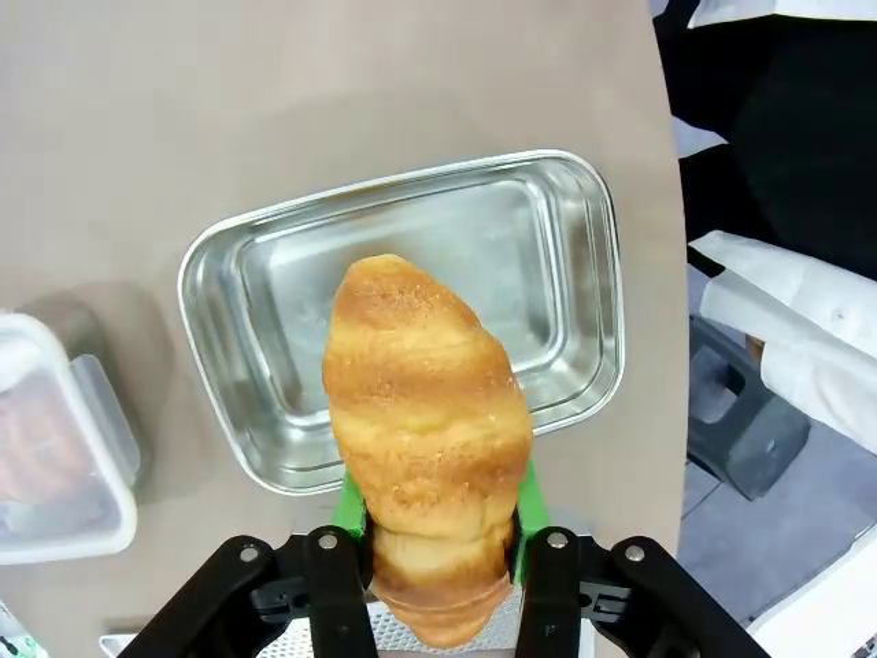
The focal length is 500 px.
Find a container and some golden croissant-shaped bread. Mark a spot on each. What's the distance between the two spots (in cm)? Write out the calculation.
Container: pixel (69, 446), depth ~ 22.2 cm
Golden croissant-shaped bread: pixel (428, 405), depth ~ 11.0 cm
Offset in the image plane ~ 21.3 cm
Depth offset = 22.2 - 11.0 = 11.2 cm
Total distance = sqrt(offset in the image plane**2 + depth offset**2) = sqrt(21.3**2 + 11.2**2) = 24.1 cm
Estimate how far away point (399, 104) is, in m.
0.224
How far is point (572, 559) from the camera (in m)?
0.096
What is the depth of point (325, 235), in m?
0.236
